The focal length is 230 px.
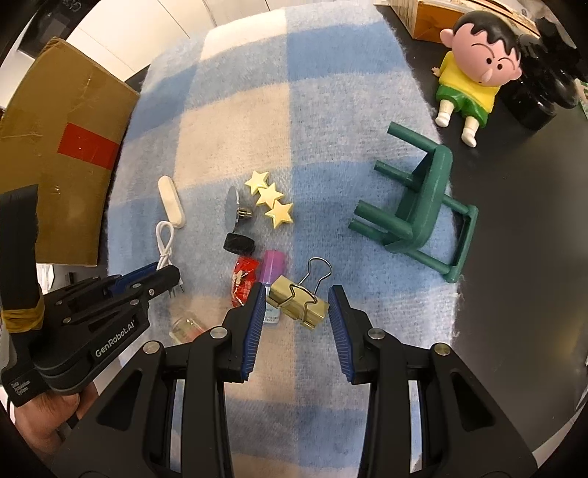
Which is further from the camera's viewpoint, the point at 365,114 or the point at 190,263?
the point at 190,263

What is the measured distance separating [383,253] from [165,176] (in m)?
0.222

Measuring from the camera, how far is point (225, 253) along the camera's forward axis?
18.8 centimetres

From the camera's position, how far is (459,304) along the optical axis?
13.9 cm

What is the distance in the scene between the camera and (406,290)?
152mm

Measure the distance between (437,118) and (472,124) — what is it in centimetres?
3.7

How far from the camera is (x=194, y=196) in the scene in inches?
7.93

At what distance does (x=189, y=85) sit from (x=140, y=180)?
5.48 inches

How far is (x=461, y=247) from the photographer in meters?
0.138

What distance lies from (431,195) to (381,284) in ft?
0.271

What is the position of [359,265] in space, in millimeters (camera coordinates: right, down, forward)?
(48, 24, 162)

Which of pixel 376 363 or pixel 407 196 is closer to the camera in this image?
pixel 376 363

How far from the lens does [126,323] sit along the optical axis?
0.094m

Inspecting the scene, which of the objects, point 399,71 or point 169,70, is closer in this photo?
point 399,71

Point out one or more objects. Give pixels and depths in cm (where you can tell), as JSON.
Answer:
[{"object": "doll", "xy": [474, 77]}, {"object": "gold binder clip", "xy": [298, 301], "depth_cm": 11.9}, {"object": "small glass jar", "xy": [187, 327]}, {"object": "tipped green stool", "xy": [422, 205], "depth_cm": 9.8}]

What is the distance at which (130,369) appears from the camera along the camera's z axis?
1.89 inches

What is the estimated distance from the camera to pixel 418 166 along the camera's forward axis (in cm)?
13.7

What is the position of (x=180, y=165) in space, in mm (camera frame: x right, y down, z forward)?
(-121, -72, 211)
